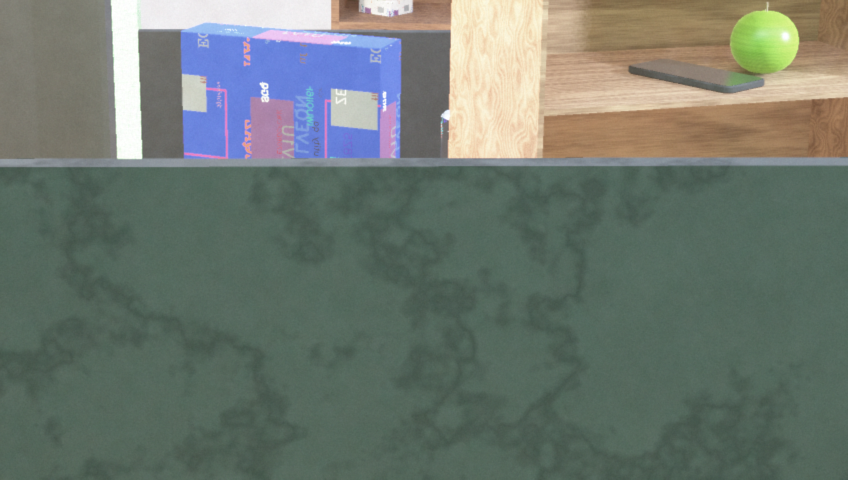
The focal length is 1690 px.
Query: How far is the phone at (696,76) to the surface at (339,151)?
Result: 1.4 feet.
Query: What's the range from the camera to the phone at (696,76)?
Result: 5.9 feet.
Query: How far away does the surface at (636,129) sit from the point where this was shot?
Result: 6.6 feet.
